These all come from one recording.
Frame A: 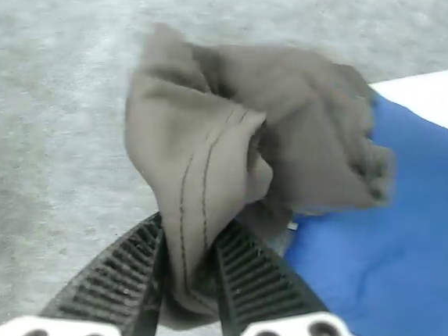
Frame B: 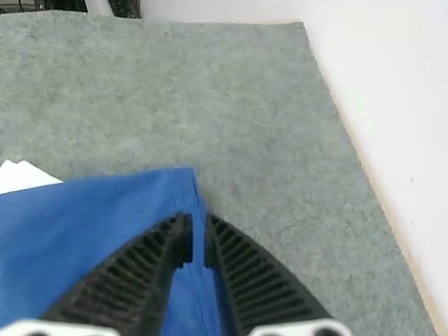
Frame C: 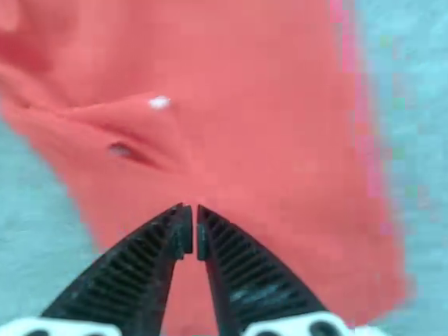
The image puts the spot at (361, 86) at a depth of 155 millimetres.
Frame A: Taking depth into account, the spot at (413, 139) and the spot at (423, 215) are 48 millimetres apart.
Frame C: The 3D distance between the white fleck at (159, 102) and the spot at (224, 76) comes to 30 millimetres.
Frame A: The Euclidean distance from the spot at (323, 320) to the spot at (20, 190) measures 234 millimetres.
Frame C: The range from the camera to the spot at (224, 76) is 150 millimetres.
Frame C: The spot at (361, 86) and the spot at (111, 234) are 139 millimetres apart.
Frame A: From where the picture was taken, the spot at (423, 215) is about 225 millimetres away.
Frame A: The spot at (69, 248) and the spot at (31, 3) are 167 millimetres apart.
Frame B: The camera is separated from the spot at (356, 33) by 414 millimetres.
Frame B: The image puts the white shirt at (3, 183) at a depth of 286 millimetres.
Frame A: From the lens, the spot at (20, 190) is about 245 millimetres away.
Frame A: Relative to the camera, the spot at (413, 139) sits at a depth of 219 millimetres.
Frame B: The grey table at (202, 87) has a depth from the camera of 389 millimetres.
